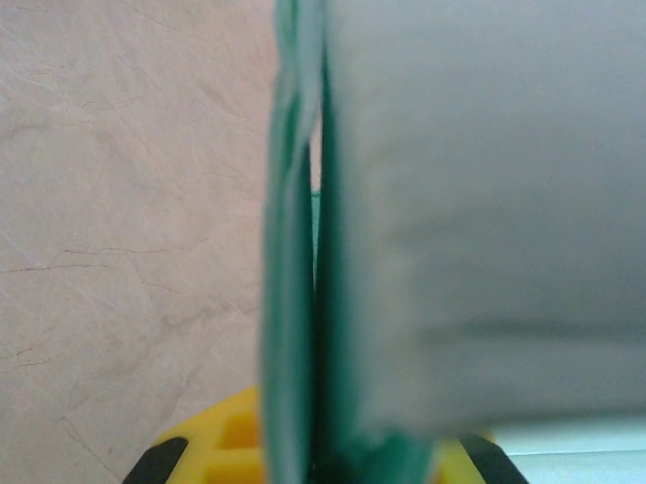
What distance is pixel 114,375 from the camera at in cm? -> Approximately 17.7 centimetres
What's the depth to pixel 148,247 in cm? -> Approximately 20.7 centimetres
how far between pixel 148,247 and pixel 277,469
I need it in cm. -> Approximately 17.4 centimetres
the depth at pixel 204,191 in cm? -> Approximately 25.3 centimetres
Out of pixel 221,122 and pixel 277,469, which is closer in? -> Pixel 277,469
